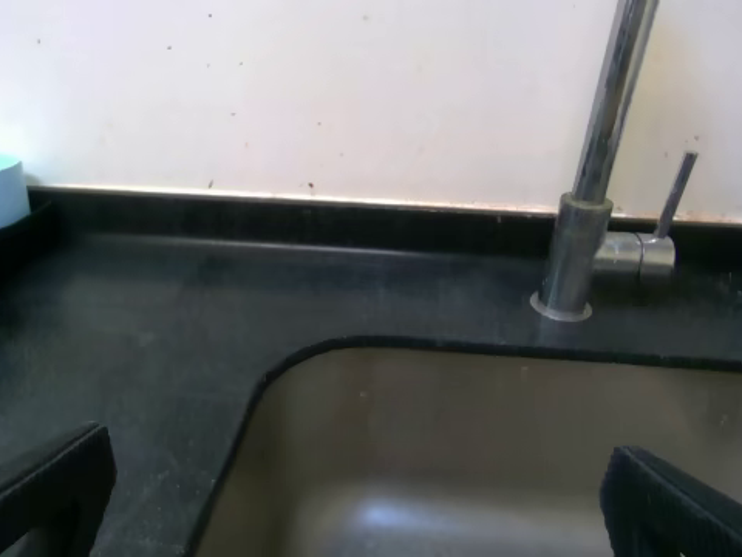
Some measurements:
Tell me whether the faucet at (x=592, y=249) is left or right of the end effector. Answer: Right!
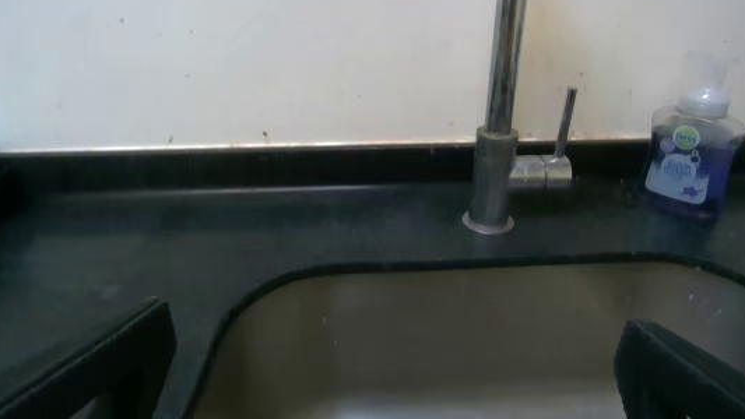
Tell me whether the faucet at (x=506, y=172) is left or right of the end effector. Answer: Right!
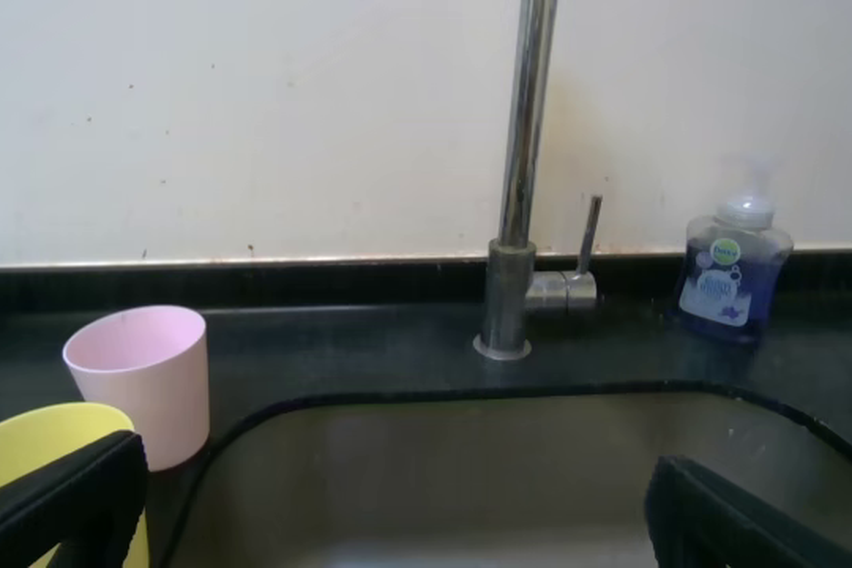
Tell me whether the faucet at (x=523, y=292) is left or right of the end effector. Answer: Right!
